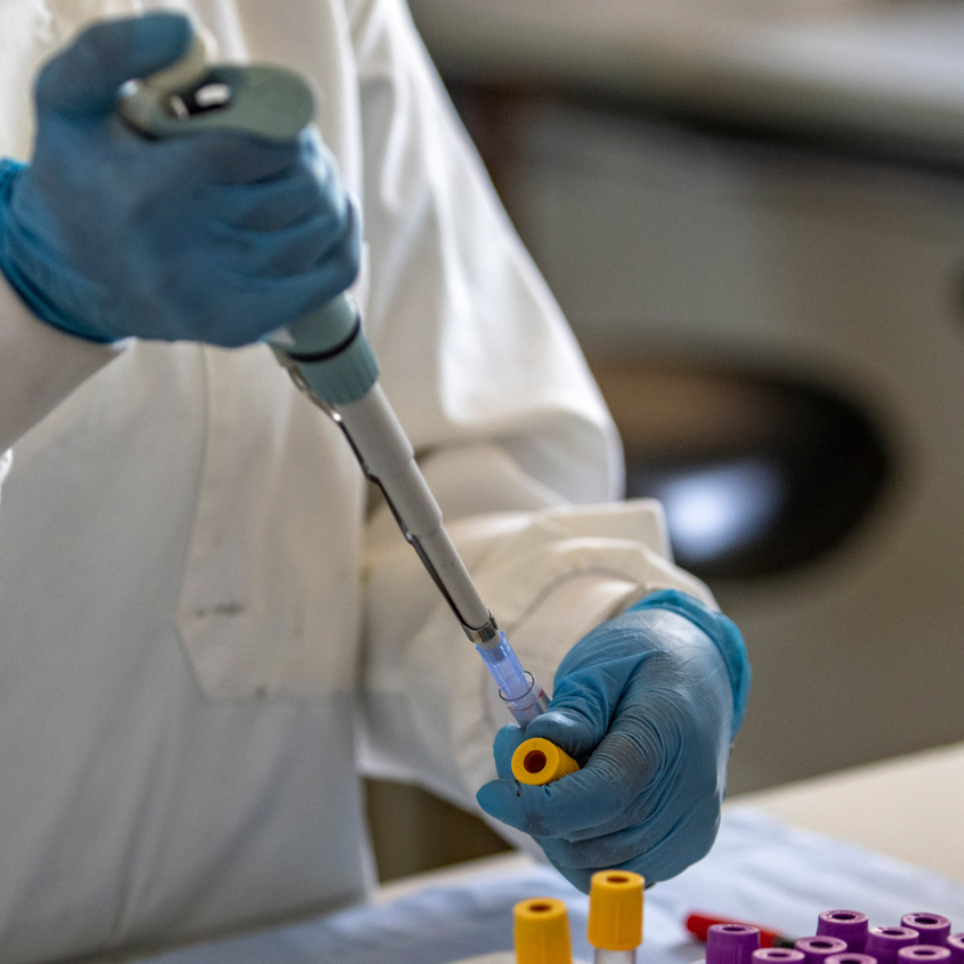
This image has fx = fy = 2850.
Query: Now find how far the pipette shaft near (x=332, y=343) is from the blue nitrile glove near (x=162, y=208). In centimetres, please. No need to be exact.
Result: 8 cm
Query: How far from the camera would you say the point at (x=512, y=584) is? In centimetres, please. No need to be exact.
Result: 124 cm
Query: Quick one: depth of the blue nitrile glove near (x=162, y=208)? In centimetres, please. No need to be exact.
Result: 90 cm
